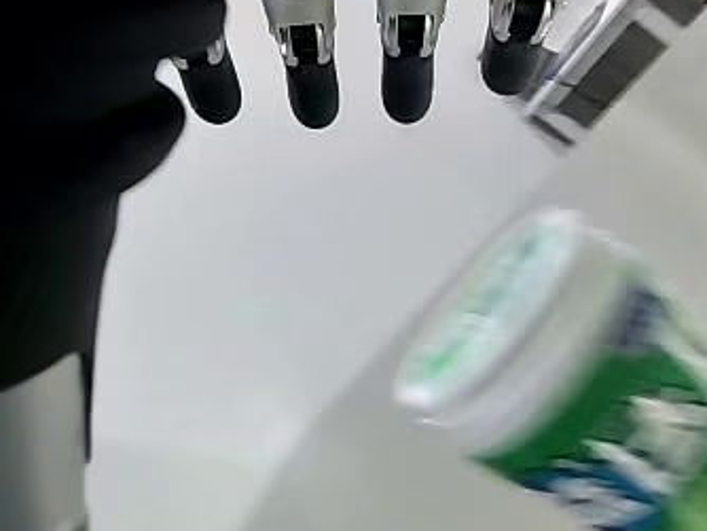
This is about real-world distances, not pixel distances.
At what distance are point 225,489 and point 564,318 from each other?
723mm

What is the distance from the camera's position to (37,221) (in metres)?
0.052

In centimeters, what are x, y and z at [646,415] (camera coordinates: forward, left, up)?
(11.5, -4.9, -2.5)

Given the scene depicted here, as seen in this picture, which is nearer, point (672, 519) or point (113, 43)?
point (113, 43)

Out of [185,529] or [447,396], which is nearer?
[447,396]

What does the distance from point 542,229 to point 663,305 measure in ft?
0.085

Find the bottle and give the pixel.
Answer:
[665,430]

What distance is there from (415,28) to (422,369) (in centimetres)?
7.2

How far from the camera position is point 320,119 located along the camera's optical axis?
172 millimetres

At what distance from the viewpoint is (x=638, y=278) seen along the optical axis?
0.119m

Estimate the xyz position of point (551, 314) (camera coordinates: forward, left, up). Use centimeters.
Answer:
(11.3, -3.3, -0.8)

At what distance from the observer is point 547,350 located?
0.370 feet

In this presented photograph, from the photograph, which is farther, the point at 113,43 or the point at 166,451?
the point at 166,451

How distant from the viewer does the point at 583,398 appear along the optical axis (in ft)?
0.374

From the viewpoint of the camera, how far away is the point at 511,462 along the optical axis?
4.80 inches

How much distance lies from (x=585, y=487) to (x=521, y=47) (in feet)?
0.287

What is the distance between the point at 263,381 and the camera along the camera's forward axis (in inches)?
34.03

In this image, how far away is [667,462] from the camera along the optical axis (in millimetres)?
117
